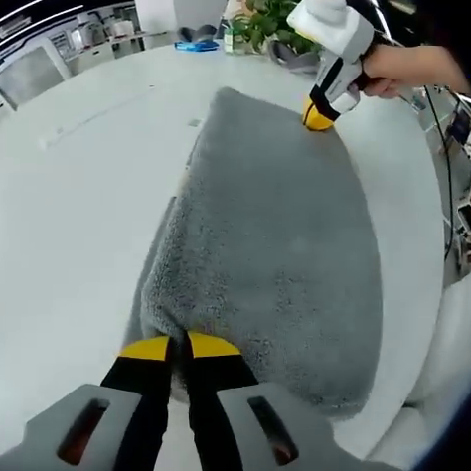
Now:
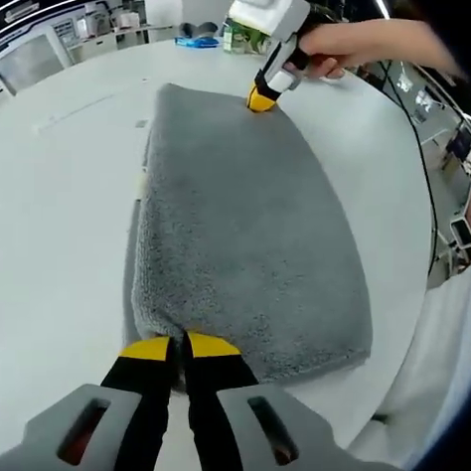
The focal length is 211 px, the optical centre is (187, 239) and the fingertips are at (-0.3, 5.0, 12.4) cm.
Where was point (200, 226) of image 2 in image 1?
[228, 234]
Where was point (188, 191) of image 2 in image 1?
[224, 197]
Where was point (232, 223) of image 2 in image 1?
[262, 237]
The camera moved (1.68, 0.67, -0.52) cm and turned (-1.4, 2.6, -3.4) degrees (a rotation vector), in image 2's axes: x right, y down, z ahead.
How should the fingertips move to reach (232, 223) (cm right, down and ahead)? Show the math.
Match in image 1: (262, 237)
Lens distortion: too large to triangulate
Depth by eye ≈ 14.9 cm
Right of the camera = (x - centre x) × depth / focal length = (232 - 187) × 14.9 / 211 = 3.2 cm
Down from the camera = (y - centre y) × depth / focal length = (223 - 239) × 14.9 / 211 = -1.1 cm
Offset = (right, down, depth) - fingertips = (3.2, -1.1, 14.9) - (-0.3, 5.0, 12.4) = (3.5, -6.1, 2.5) cm
Is that point where the fingertips would close? no
